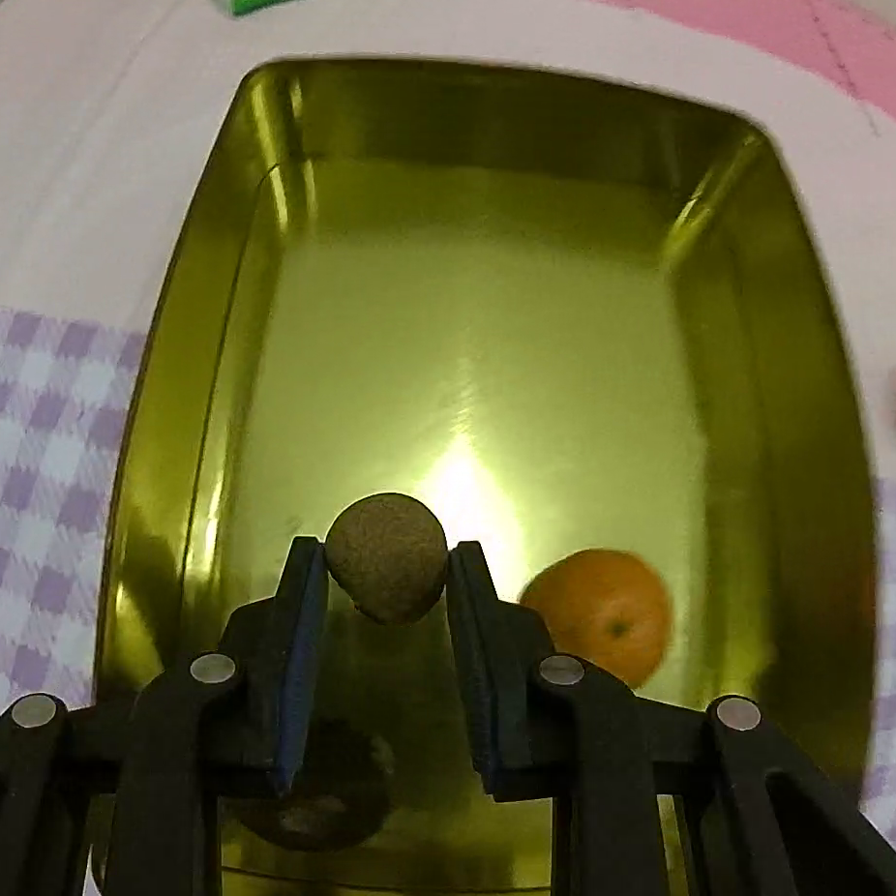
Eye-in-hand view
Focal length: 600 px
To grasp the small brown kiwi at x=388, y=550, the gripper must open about 0.9 inches.
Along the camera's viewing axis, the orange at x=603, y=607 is 4.8 inches out.
